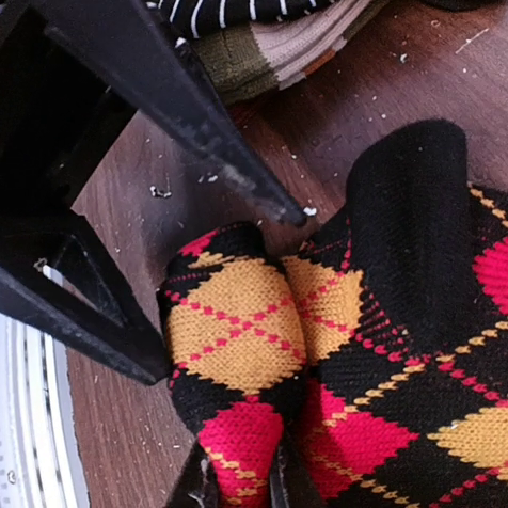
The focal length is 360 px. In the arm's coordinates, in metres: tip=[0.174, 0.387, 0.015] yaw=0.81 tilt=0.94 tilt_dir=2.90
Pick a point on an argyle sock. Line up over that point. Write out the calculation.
Argyle sock: pixel (228, 313)
Where the gripper would land: (268, 438)
Error right in the image ≈ 0.009 m, after correcting for the viewing angle (in raw pixels, the point is left of the landing spot)
Error up in the image ≈ 0.034 m
Image right, in the arm's axes = (cos(yaw), sin(yaw)) = (cos(0.81), sin(0.81)) = (0.689, 0.724)
Image up, in the arm's axes = (-sin(yaw), cos(yaw)) = (-0.724, 0.689)
Move = error right · image right + error up · image up = 0.009 · (0.689, 0.724) + 0.034 · (-0.724, 0.689) = (-0.018, 0.030) m
Goal = tip + move = (0.174, 0.387) + (-0.018, 0.030) = (0.156, 0.417) m
Length of the move = √((-0.018)² + 0.030²) = 0.035 m
Lined up already (within 0.02 m)? 0.035 ≥ 0.02, so no
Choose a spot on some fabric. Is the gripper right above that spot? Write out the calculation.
Fabric: pixel (432, 291)
Where the gripper would land: (268, 438)
Error right in the image ≈ 0.055 m
Error up in the image ≈ 0.034 m
Image right, in the arm's axes = (cos(yaw), sin(yaw)) = (cos(0.81), sin(0.81)) = (0.689, 0.724)
Image up, in the arm's axes = (-sin(yaw), cos(yaw)) = (-0.724, 0.689)
Move = error right · image right + error up · image up = 0.055 · (0.689, 0.724) + 0.034 · (-0.724, 0.689) = (0.013, 0.063) m
Goal = tip + move = (0.174, 0.387) + (0.013, 0.063) = (0.187, 0.450) m
Length of the move = √(0.013² + 0.063²) = 0.064 m
Lined up (within 0.02 m)? 0.064 ≥ 0.02, so no
